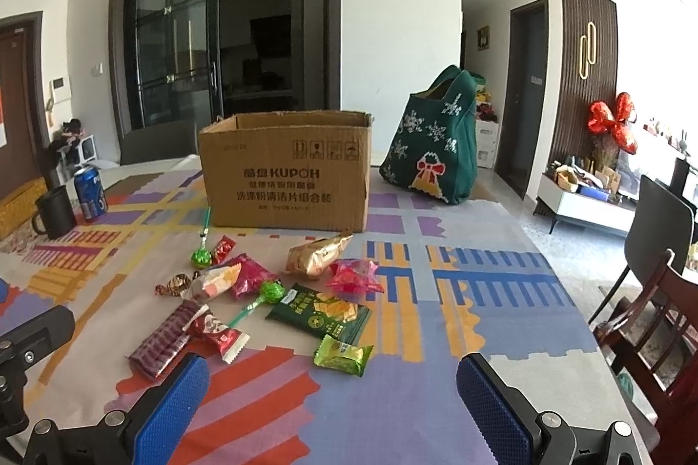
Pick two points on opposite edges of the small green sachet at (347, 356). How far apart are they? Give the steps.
True span ≈ 4.4 cm
Endpoints: (317, 349), (367, 362)
Apparent span = sqrt((367 - 317)^2 + (362 - 349)^2) = 52 px
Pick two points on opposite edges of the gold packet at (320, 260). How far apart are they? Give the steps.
True span ≈ 3.5 cm
Endpoints: (316, 240), (323, 272)
Apparent span = sqrt((323 - 316)^2 + (272 - 240)^2) = 33 px
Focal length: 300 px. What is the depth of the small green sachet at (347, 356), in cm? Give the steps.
Distance = focal length * true span / apparent span = 300 * 4.4 / 52 = 25.4 cm
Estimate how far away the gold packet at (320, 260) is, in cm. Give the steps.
Distance = focal length * true span / apparent span = 300 * 3.5 / 33 = 31.8 cm
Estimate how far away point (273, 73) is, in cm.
304.7
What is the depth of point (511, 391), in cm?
7.6
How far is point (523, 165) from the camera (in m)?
2.861
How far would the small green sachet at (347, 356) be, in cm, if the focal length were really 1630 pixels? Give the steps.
Distance = focal length * true span / apparent span = 1630 * 4.4 / 52 = 137.9 cm
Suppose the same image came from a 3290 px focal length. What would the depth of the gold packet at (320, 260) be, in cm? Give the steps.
Distance = focal length * true span / apparent span = 3290 * 3.5 / 33 = 348.9 cm
